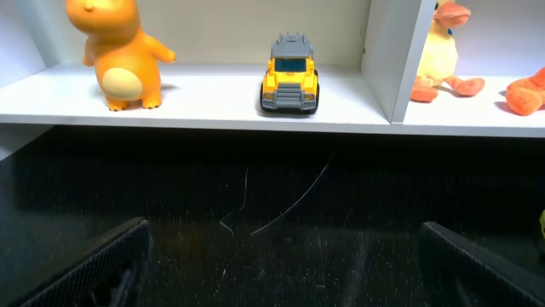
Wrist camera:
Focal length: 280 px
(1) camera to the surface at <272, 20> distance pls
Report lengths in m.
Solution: ~0.429 meters
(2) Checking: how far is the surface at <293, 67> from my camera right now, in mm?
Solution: ~285 millimeters
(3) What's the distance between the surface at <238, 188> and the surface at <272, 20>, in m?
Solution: ~0.270 meters
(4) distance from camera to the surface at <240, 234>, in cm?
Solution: ~28.7 centimeters
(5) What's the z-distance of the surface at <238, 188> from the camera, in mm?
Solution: ~345 millimeters
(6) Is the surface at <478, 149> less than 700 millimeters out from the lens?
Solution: Yes
